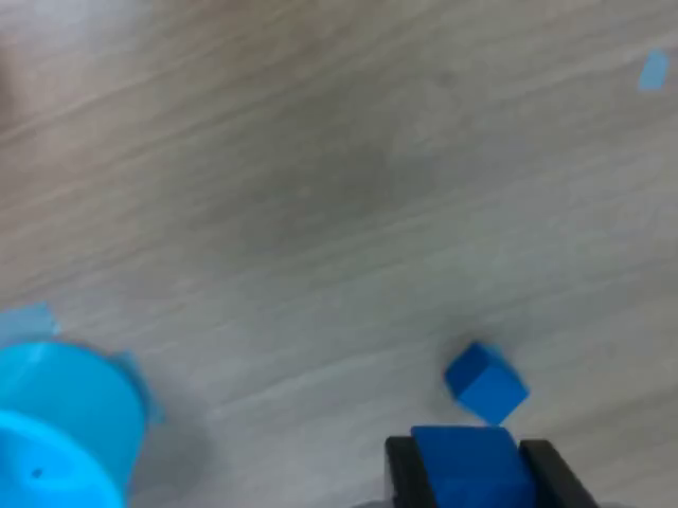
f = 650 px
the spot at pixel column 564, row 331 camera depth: 31.6 cm
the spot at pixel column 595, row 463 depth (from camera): 34.6 cm
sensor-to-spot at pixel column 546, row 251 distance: 30.1 cm
